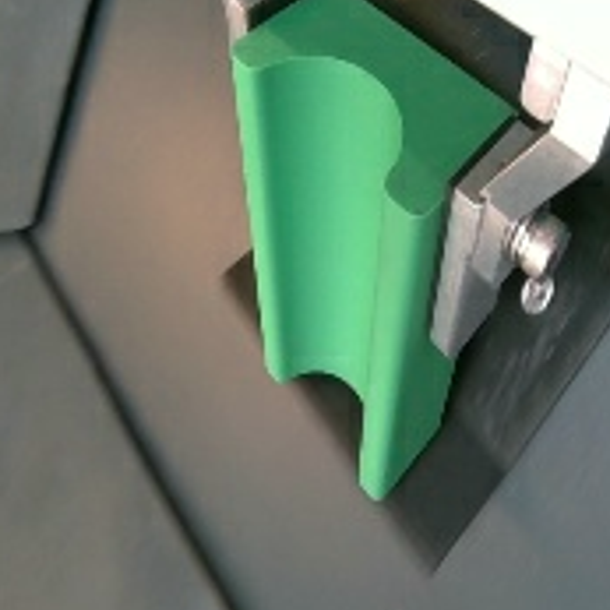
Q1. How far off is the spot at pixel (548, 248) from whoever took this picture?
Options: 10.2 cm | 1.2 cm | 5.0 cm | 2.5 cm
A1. 10.2 cm

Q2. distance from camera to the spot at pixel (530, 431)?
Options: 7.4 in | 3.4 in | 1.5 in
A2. 7.4 in

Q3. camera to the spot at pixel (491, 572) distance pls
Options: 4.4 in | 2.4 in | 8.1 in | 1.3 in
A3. 8.1 in

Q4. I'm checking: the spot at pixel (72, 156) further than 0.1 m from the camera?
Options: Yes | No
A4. Yes

